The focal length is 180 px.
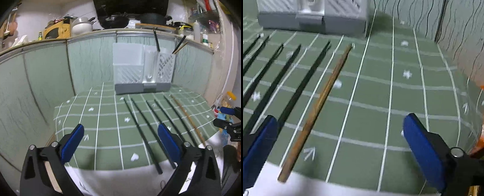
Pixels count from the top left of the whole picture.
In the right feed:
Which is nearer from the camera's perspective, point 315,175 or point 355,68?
point 315,175

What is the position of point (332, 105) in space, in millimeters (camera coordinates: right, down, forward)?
(-37, 9, 211)

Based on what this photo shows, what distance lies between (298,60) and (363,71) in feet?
0.340

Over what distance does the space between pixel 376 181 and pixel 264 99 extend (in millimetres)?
164

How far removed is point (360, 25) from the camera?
30.6 cm

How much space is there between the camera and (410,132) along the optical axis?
0.112 m

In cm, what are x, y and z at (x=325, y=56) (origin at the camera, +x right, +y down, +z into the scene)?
(-6.0, -6.6, 27.4)

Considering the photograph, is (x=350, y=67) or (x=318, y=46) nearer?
(x=350, y=67)

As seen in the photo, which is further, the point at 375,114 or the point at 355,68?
the point at 355,68

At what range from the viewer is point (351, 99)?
8.69 inches

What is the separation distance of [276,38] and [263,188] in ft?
0.905

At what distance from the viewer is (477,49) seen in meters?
0.542

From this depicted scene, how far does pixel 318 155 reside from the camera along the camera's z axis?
0.554 feet

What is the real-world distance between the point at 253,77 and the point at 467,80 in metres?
0.340

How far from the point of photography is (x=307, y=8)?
0.296 meters

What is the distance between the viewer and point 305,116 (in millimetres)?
196

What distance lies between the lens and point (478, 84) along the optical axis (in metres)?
0.631
